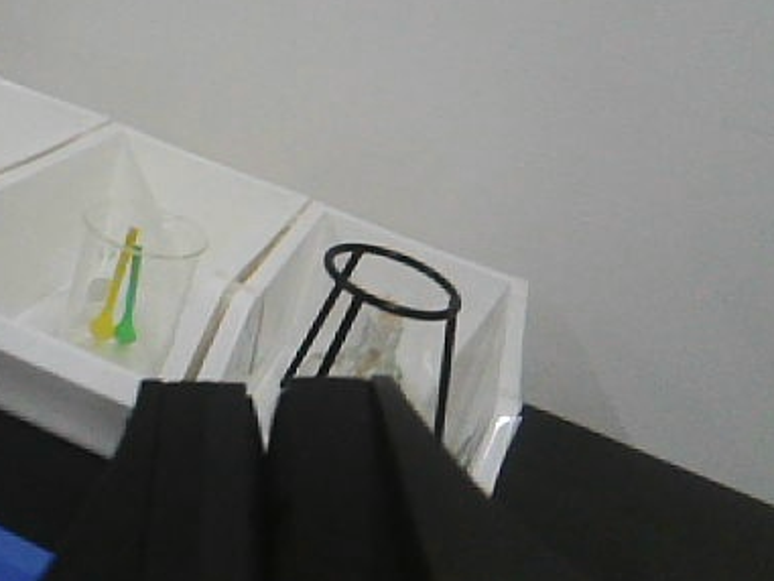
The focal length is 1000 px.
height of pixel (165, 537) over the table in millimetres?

It's 292 mm up.

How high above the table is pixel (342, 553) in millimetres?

It's 293 mm up.

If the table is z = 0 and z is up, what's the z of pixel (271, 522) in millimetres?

It's 292 mm up.

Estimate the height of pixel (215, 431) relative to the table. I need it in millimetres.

Its height is 292 mm.

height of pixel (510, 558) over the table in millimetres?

It's 302 mm up.

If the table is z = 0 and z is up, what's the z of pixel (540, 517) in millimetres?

Its height is 0 mm.

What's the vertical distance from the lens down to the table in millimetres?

The camera is at 350 mm.

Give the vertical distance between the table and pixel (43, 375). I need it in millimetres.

Its height is 40 mm.

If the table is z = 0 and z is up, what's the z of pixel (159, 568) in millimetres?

Its height is 293 mm.

